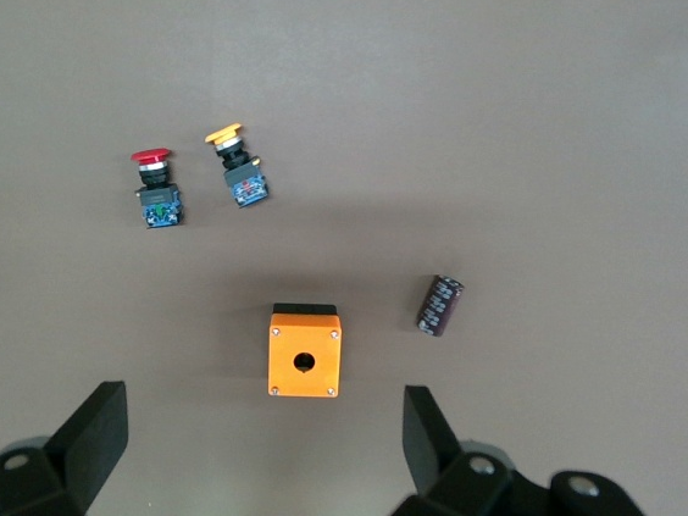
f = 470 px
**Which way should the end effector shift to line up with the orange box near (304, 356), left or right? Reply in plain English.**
Right, I think.

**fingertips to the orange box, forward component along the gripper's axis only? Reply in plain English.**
Looks like 31.9 cm.

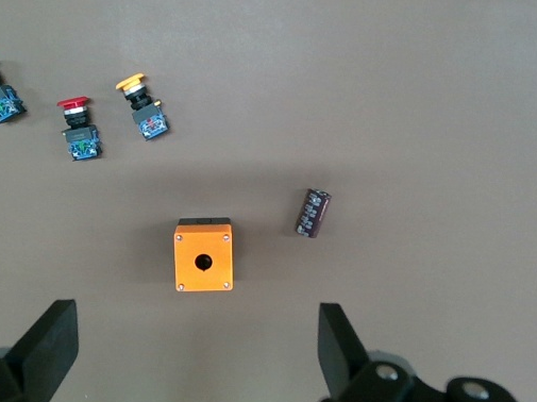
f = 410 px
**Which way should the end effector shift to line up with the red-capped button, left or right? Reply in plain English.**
Left, I think.

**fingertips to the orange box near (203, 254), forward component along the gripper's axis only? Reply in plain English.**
Looks like 34.8 cm.

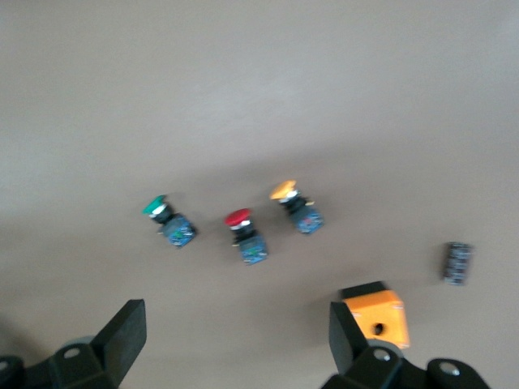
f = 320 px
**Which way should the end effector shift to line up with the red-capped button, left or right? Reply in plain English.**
Left, I think.

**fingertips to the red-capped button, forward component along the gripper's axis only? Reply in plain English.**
Looks like 29.9 cm.

